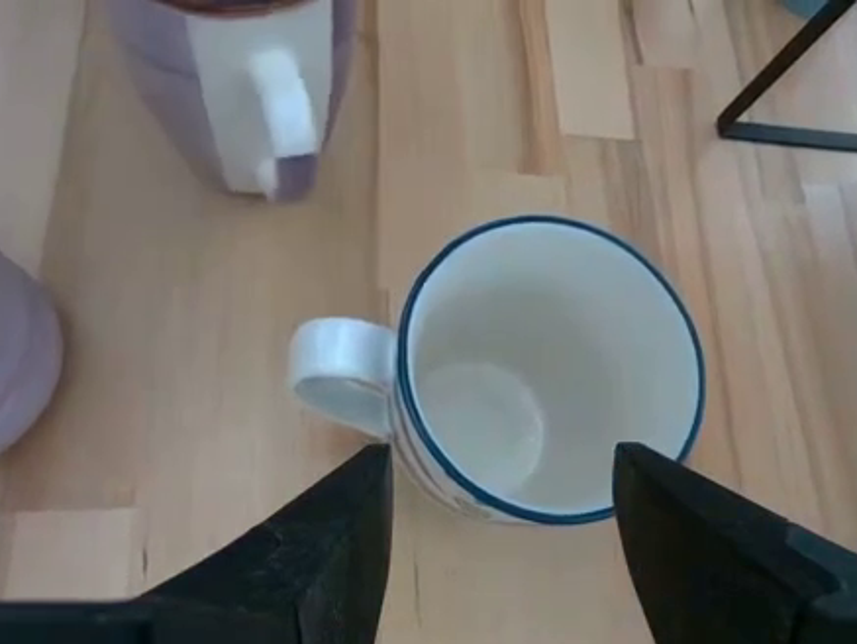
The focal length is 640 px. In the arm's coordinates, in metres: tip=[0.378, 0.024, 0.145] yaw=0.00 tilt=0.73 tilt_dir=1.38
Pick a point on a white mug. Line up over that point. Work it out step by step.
White mug: pixel (444, 389)
Where the gripper would land: (460, 503)
Gap right in the picture: about 0.012 m (measured in the arm's xy plane; from this camera angle, the point appears left of the landing spot)
Gap up in the picture: about 0.061 m
Picture right, in the arm's axes = (cos(yaw), sin(yaw)) = (cos(0.00), sin(0.00)) = (1.000, 0.000)
Picture up, in the arm's axes = (-sin(yaw), cos(yaw)) = (0.000, 1.000)
Move = gap right * picture right + gap up * picture up = 0.012 * (1.000, 0.000) + 0.061 * (0.000, 1.000) = (0.012, 0.061) m
Target = tip + move = (0.378, 0.024) + (0.012, 0.061) = (0.390, 0.085) m
Length of the move = sqrt(0.012^2 + 0.061^2) = 0.062 m
Lined up before the move (within 0.02 m)? 0.062 >= 0.02, so no
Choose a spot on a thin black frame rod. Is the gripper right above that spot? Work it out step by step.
Thin black frame rod: pixel (783, 136)
Where the gripper would land: (460, 503)
Gap right in the picture: about 0.201 m
Gap up in the picture: about 0.217 m
Picture right, in the arm's axes = (cos(yaw), sin(yaw)) = (cos(0.00), sin(0.00)) = (1.000, 0.000)
Picture up, in the arm's axes = (-sin(yaw), cos(yaw)) = (0.000, 1.000)
Move = gap right * picture right + gap up * picture up = 0.201 * (1.000, 0.000) + 0.217 * (0.000, 1.000) = (0.201, 0.217) m
Target = tip + move = (0.378, 0.024) + (0.201, 0.217) = (0.579, 0.241) m
Length of the move = sqrt(0.201^2 + 0.217^2) = 0.296 m
Lined up (within 0.02 m)? 0.296 >= 0.02, so no
